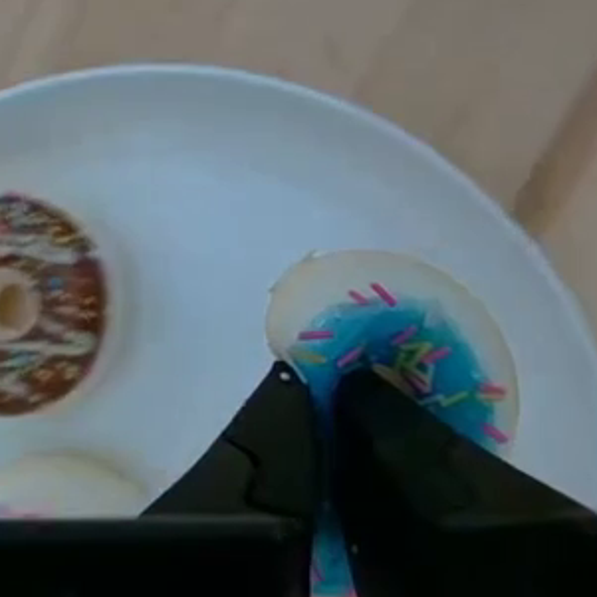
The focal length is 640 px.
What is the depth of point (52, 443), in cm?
14.4
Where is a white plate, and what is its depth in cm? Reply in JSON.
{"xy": [221, 169], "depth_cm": 13.9}
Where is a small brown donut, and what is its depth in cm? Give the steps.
Location: (4, 298)
Opposite edges: (5, 195), (5, 413)
Apparent span = 413 - 195 = 218 px
Physical span: about 4.6 cm
Distance = focal length * physical span / apparent span = 640 * 4.6 / 218 = 13.5 cm
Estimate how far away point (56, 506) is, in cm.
13.5
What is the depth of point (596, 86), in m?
0.150
